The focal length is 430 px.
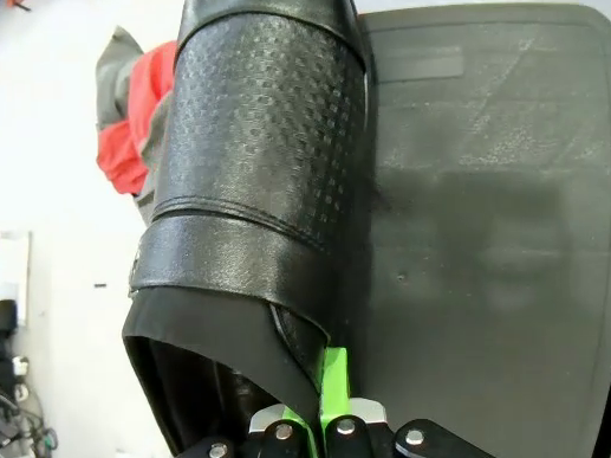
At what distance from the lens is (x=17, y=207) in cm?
216.0

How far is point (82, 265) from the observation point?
180.7cm

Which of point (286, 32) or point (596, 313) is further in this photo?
point (596, 313)

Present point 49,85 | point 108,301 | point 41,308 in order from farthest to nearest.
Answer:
point 49,85, point 41,308, point 108,301

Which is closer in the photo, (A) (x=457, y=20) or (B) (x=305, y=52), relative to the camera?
(B) (x=305, y=52)

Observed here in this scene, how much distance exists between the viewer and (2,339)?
2.021 metres

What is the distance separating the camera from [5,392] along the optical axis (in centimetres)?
180.0

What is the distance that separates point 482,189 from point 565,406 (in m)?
0.115

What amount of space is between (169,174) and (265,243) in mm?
39

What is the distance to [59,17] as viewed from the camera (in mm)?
2305

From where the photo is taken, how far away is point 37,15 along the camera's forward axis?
2491 millimetres

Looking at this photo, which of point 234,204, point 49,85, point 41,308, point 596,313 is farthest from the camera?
point 49,85

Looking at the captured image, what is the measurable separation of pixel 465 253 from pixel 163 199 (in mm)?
130

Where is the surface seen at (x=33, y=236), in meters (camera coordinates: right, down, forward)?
(-1.494, 0.016, 2.034)

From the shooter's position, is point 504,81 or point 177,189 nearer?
point 177,189

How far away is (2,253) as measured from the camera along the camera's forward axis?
78.90 inches

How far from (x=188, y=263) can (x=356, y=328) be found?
0.389ft

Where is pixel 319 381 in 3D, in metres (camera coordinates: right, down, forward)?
(0.004, 0.044, 0.120)

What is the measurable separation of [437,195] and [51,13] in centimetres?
323.8

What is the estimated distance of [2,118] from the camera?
2438 mm

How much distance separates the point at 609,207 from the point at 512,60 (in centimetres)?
7.6

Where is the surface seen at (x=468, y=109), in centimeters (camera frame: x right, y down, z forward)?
(7.0, -5.3, 17.3)

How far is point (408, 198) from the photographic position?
190 mm
